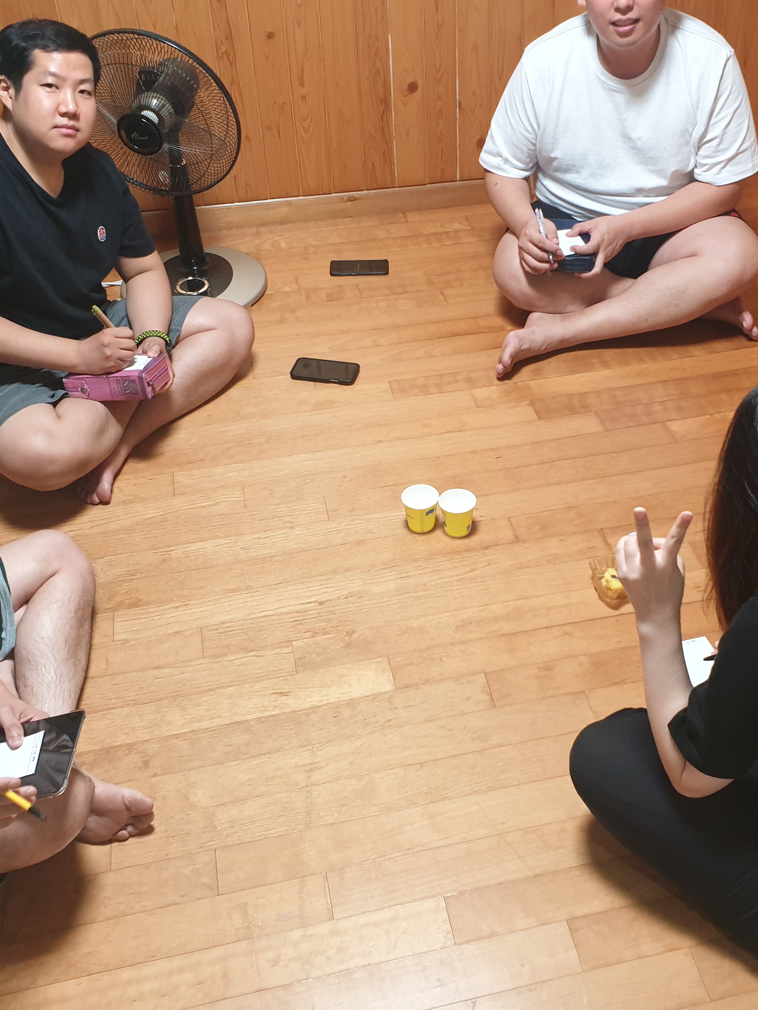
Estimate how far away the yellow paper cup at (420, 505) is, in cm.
214.3
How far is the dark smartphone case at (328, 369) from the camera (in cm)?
259.0
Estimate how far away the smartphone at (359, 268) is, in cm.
299.9
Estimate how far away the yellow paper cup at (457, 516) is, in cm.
213.3
